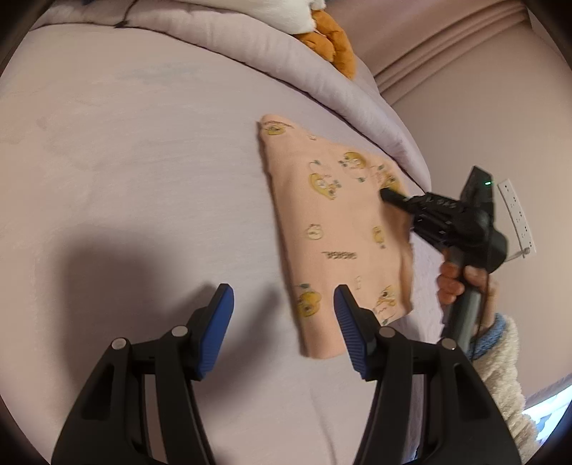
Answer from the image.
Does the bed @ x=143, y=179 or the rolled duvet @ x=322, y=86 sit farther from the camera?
rolled duvet
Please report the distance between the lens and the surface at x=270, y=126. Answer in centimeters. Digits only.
21.8
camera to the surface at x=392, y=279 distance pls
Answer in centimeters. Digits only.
23.3
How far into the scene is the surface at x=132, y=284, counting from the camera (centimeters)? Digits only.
10.0
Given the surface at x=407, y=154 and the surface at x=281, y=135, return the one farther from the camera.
surface at x=407, y=154
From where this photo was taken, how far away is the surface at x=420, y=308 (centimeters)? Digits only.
32.6
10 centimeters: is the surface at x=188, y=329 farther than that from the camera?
no
